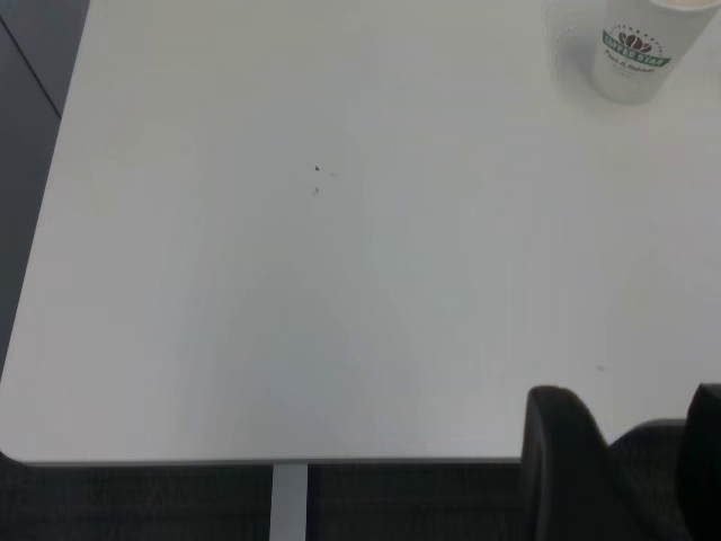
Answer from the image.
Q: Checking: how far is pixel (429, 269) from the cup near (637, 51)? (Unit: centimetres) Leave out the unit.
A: 24.2
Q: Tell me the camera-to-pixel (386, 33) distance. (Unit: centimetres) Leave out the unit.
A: 63.8
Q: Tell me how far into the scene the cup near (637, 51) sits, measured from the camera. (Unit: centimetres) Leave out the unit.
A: 55.4
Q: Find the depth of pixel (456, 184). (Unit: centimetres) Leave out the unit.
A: 56.6
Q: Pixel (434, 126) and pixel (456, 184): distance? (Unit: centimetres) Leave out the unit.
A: 6.1
